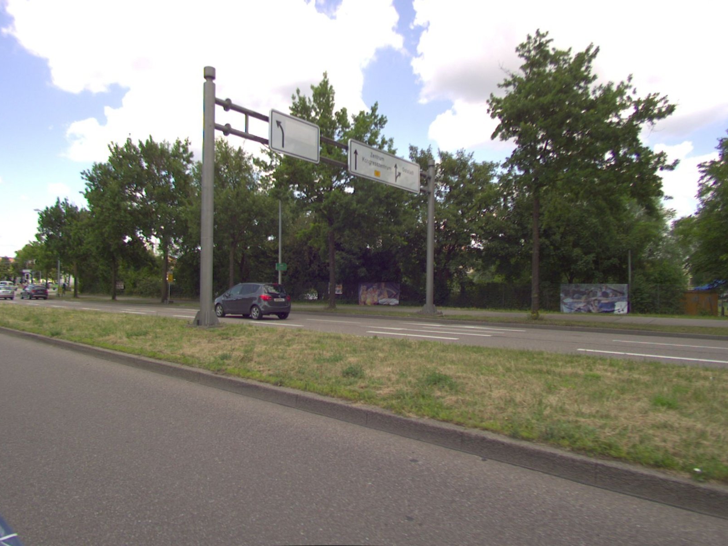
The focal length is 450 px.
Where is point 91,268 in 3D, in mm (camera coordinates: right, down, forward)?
(-29768, -500, 47455)

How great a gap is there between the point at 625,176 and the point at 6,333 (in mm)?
19843

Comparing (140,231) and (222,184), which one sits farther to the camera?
(140,231)

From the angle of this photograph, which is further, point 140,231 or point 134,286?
point 134,286

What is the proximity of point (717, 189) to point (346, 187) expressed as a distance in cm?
1700

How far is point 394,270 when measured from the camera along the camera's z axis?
32.3 meters

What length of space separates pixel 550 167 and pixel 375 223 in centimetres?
1171

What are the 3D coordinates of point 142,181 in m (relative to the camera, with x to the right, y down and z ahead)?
(-17.23, -6.90, 34.12)

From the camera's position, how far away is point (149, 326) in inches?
508

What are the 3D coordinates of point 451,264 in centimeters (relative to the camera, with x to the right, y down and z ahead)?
(544, -51, 2892)

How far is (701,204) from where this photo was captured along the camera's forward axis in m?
24.1

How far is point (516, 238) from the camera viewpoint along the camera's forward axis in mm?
27746

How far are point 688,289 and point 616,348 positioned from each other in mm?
19990

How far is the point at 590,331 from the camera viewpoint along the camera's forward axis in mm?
16166

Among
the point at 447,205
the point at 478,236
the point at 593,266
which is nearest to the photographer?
the point at 593,266

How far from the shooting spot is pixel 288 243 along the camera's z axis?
35624 millimetres

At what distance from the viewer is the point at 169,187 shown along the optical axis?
112 feet

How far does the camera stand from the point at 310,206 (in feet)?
74.1

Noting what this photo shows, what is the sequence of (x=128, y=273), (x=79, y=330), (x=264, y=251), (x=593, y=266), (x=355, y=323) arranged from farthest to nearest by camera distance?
(x=128, y=273)
(x=264, y=251)
(x=593, y=266)
(x=355, y=323)
(x=79, y=330)

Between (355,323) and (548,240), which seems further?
(548,240)

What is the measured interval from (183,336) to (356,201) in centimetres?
1280

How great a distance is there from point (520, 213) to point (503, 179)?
30.2 ft

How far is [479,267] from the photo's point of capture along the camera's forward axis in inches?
1140
